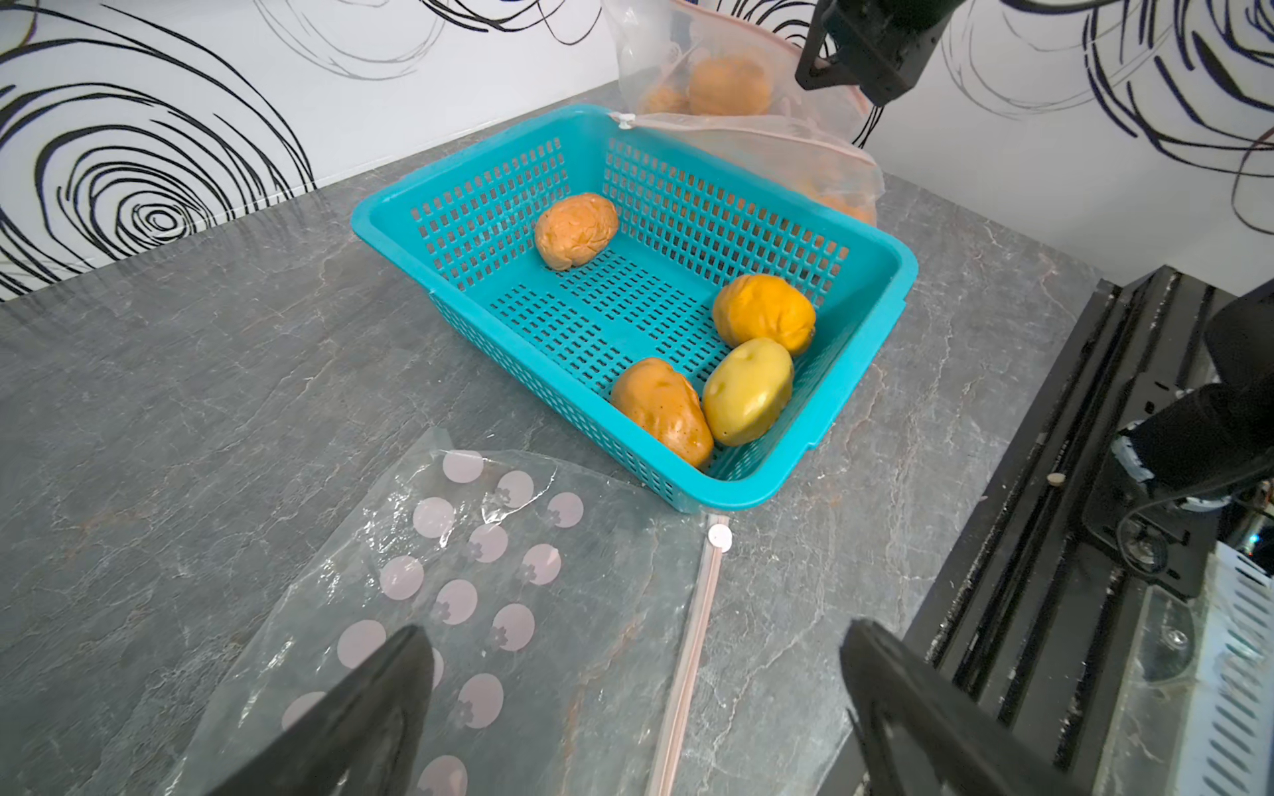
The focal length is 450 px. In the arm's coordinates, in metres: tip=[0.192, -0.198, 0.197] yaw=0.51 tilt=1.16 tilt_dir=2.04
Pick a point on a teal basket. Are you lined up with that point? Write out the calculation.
Teal basket: pixel (714, 225)
Spot straight below the gripper: (604, 736)
Error right in the image ≈ 0.086 m
Error up in the image ≈ 0.358 m
Image right, in the arm's axes = (cos(yaw), sin(yaw)) = (cos(0.51), sin(0.51)) = (0.873, 0.488)
Image up, in the arm's axes = (-sin(yaw), cos(yaw)) = (-0.488, 0.873)
Move = error right × image right + error up × image up = 0.086 × (0.873, 0.488) + 0.358 × (-0.488, 0.873) = (-0.100, 0.355) m
New position = tip + move = (0.192, -0.198) + (-0.100, 0.355) = (0.092, 0.157) m
Length of the move = √((-0.100)² + 0.355²) = 0.369 m
Lined up (within 0.02 m)? 0.369 ≥ 0.02, so no
